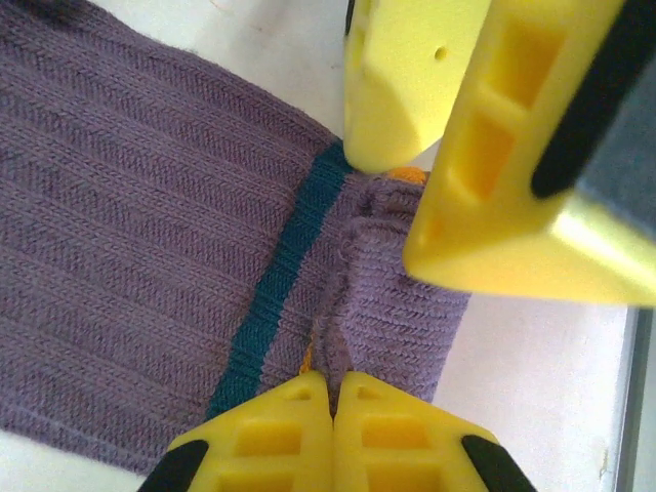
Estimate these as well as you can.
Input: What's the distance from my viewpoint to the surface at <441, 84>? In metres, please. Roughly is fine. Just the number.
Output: 0.10
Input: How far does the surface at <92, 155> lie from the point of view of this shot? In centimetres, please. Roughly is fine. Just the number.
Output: 9
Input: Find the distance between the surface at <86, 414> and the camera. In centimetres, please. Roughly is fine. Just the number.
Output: 8
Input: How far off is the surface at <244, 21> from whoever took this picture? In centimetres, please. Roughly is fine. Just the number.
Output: 11
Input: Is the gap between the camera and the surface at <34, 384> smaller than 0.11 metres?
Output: Yes.
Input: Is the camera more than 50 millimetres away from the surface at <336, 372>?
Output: Yes.
